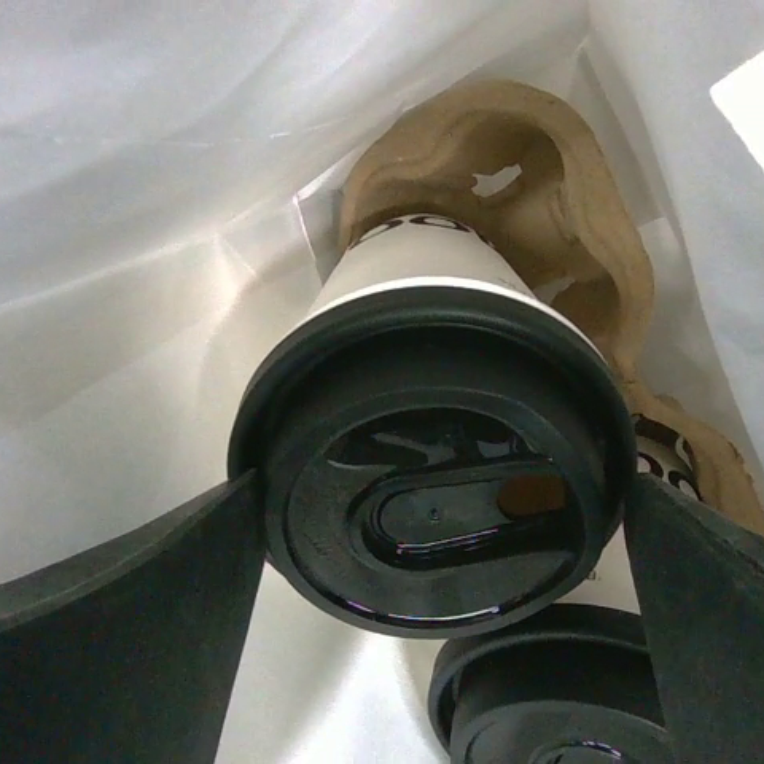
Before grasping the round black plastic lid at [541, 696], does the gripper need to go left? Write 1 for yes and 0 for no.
0

